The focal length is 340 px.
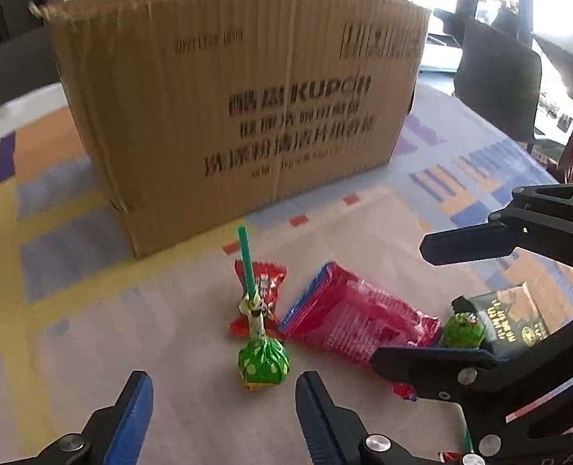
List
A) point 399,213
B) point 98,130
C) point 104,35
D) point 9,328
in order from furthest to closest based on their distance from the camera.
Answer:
1. point 399,213
2. point 9,328
3. point 98,130
4. point 104,35

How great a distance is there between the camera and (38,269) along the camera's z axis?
18.7 cm

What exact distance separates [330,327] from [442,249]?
0.075 metres

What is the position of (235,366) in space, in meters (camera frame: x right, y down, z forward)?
(-0.025, 0.068, 0.160)

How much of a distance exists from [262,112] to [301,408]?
146 mm

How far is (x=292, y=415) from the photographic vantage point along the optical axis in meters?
0.147

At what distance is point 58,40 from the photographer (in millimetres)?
98

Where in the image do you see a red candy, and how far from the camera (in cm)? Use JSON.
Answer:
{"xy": [266, 285], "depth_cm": 17.8}

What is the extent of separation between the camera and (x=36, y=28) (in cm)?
40.7

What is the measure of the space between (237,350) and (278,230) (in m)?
0.089

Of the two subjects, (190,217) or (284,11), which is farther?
(190,217)

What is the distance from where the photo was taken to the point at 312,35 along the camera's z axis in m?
0.159

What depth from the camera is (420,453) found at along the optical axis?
138mm

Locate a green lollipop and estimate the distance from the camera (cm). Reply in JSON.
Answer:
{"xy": [263, 362], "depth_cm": 14.4}

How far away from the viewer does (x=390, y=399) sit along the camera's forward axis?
15.7 centimetres

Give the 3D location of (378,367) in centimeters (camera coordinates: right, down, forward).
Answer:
(4.1, 5.5, 13.3)

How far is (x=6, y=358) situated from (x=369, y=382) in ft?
0.694

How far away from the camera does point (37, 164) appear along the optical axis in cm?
27.3

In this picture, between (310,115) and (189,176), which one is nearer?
(189,176)
